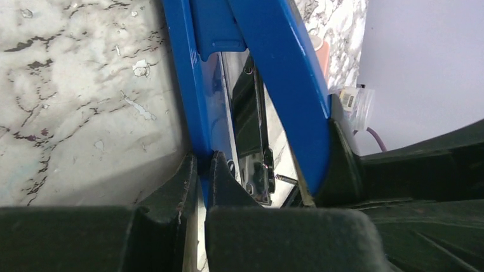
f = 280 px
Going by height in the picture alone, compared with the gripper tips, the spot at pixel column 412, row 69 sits higher.
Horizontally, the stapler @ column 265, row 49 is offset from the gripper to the right.
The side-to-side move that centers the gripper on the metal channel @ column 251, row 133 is 1 inch to the right.
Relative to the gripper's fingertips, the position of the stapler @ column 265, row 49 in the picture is higher.
